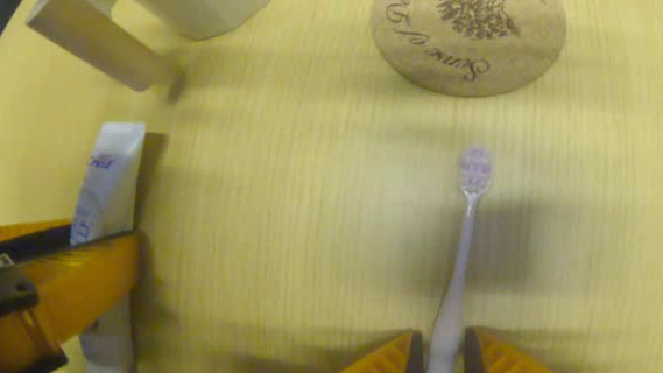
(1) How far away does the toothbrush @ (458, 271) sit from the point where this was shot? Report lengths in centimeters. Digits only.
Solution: 13.1
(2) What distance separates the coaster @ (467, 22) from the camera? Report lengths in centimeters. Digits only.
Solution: 13.9
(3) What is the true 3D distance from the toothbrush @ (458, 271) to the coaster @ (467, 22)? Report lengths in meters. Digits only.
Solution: 0.117
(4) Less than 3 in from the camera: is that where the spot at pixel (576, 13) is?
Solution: no
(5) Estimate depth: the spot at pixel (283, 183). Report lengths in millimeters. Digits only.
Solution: 158
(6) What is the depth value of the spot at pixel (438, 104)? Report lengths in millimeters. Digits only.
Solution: 144
